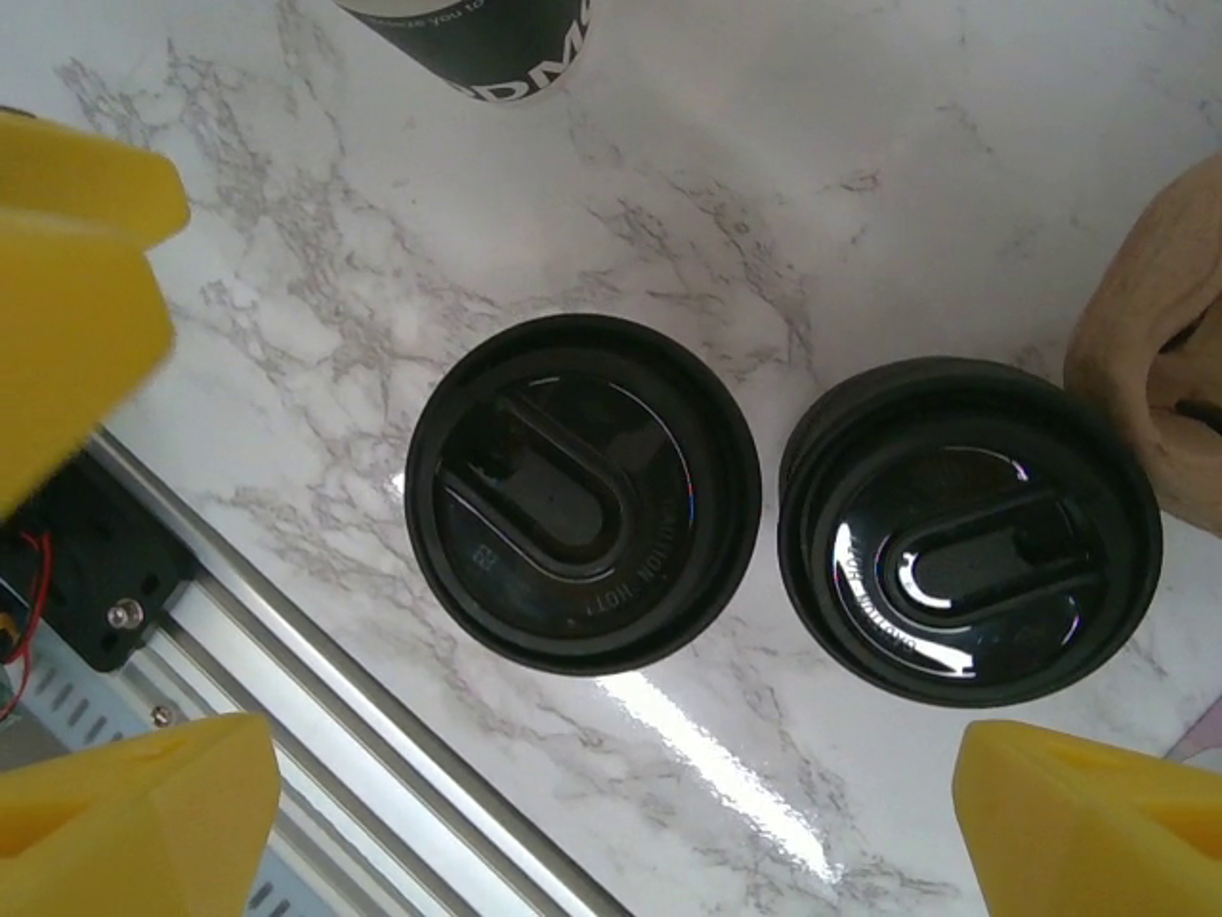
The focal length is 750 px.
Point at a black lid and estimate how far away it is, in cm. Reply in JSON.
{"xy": [583, 495], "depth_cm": 17.0}
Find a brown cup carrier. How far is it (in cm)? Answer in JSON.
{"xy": [1142, 358], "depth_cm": 19.3}
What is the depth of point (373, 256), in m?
0.305
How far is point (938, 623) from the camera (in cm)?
18.3
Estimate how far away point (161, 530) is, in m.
0.329
